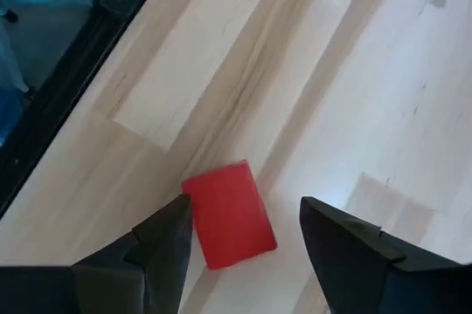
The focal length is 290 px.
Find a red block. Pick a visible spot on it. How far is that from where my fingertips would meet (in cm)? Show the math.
Where the fingertips would meet: pixel (248, 207), depth ≈ 10.9 cm
Red block: pixel (229, 214), depth ≈ 11.6 cm
Ahead = object depth - fingertip depth = 11.6 - 10.9 = 0.7 cm
Right of the fingertips ≈ -0.7 cm
Down from the fingertips ≈ 0.4 cm
Straight-line distance = √(ahead² + right² + down²) = √(0.7² + (-0.7)² + 0.4²) = 1.1 cm
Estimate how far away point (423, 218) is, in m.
0.131
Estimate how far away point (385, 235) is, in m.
0.072
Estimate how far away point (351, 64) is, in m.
0.144
